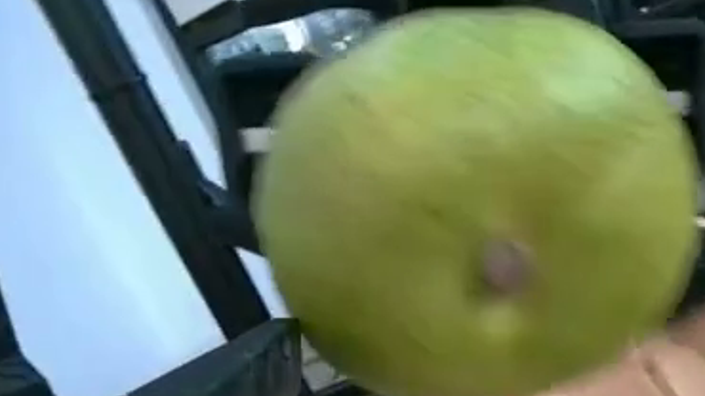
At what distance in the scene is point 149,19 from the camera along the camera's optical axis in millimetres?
3483

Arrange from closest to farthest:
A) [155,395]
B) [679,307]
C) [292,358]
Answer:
[155,395], [292,358], [679,307]

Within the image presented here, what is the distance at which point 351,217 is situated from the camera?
97 millimetres

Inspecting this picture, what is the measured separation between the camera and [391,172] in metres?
0.09

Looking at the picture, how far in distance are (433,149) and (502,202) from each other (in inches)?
0.51

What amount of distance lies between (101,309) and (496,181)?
3.30 m

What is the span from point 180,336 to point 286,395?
3560 millimetres

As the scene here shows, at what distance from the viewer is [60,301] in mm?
2958

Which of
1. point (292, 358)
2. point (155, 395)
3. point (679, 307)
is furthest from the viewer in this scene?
point (679, 307)

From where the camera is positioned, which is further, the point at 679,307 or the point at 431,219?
the point at 679,307

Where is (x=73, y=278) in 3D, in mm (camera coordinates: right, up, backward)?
(-1236, -374, -3045)

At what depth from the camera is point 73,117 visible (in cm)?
321.6

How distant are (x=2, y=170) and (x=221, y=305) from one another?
2.71 metres

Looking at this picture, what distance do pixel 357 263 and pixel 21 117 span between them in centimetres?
326.3

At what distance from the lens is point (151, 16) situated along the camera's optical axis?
3498mm

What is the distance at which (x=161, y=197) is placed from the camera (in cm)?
53.7

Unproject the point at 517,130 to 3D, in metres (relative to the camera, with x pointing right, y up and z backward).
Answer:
(0.025, 0.010, -0.090)

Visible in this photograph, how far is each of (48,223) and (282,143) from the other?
125.17 inches

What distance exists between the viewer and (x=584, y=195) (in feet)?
0.29

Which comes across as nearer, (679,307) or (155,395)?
(155,395)

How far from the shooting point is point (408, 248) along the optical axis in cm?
9.4

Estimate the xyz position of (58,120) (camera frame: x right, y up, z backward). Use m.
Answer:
(-1.323, 0.346, -3.153)
